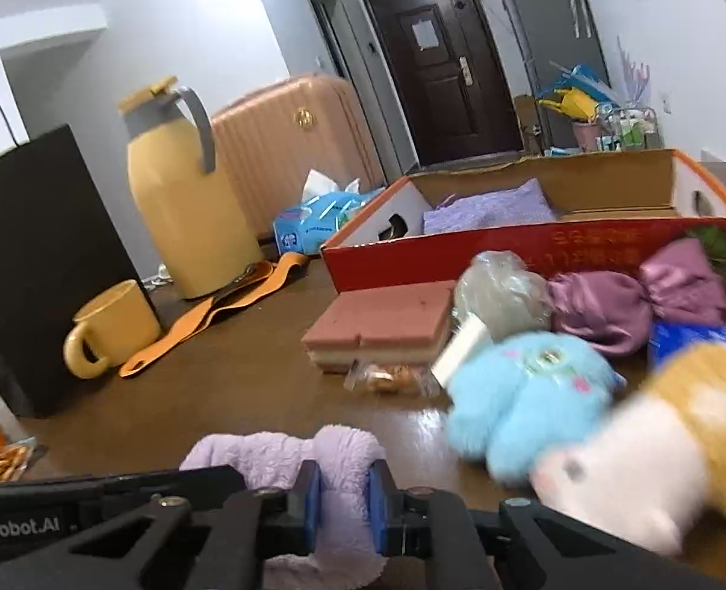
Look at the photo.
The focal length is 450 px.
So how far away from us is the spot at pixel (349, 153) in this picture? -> 0.65 m
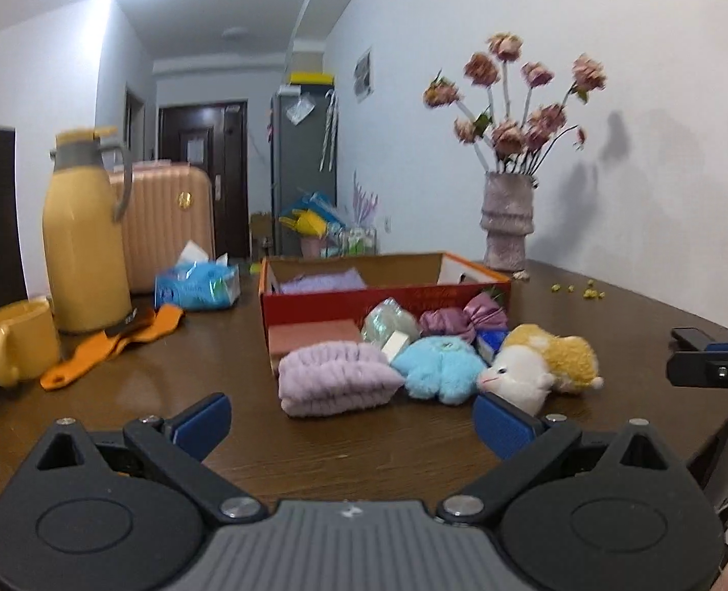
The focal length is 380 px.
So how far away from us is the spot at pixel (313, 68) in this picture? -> 3.46 m
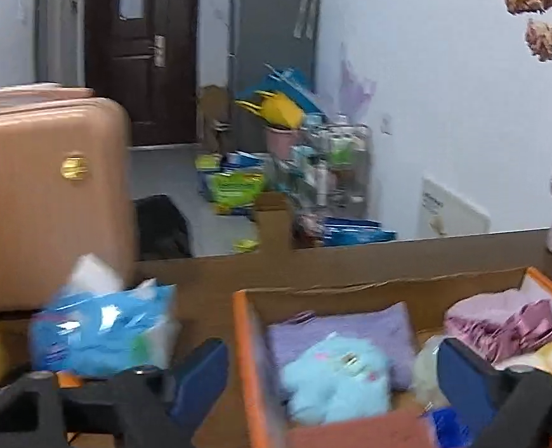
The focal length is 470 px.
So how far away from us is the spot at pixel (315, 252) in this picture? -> 0.70 m
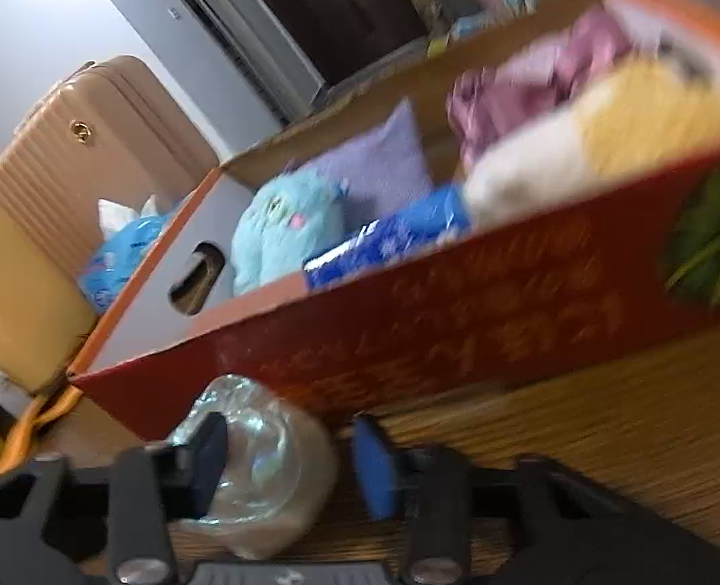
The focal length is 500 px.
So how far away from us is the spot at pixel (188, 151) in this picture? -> 0.57 m
